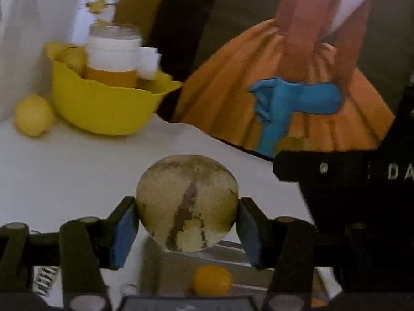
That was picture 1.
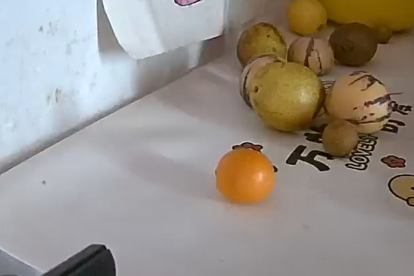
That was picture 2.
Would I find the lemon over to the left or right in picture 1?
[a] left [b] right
[a] left
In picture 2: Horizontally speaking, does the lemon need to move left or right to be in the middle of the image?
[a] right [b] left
[b] left
